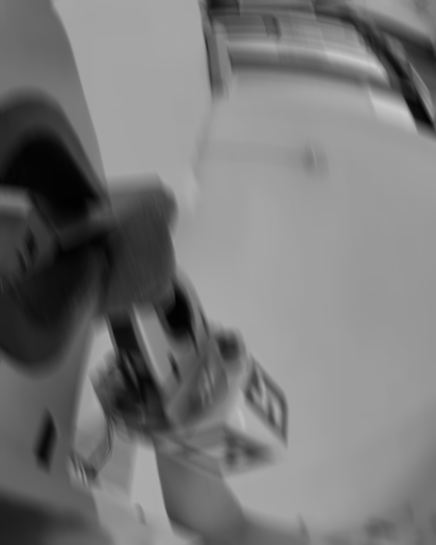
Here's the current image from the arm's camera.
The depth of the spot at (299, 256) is 62.5 cm.
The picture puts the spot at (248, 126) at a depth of 68.4 cm.
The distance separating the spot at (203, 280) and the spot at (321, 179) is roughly 59.6 cm.
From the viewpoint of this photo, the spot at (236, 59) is 102.6 cm away.
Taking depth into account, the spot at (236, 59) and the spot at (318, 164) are 145.6 cm apart.
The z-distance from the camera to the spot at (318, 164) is 65.2 cm.
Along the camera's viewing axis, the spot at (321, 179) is 64.9 cm out.
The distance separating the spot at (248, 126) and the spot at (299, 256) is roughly 59.9 cm.
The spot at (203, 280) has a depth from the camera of 62.5 cm.
